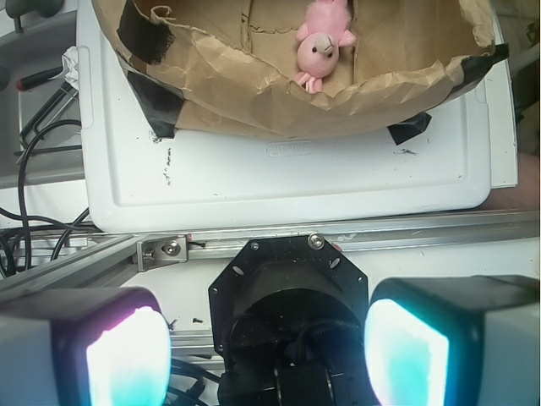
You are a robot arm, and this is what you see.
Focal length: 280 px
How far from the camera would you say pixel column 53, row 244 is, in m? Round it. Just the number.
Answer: 0.29
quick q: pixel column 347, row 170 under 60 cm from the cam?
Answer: yes
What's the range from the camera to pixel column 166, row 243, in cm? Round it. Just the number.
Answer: 27
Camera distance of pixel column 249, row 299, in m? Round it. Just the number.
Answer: 0.21
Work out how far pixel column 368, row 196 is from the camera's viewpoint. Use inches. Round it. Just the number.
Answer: 11
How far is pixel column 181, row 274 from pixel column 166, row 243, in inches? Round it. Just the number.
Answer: 2
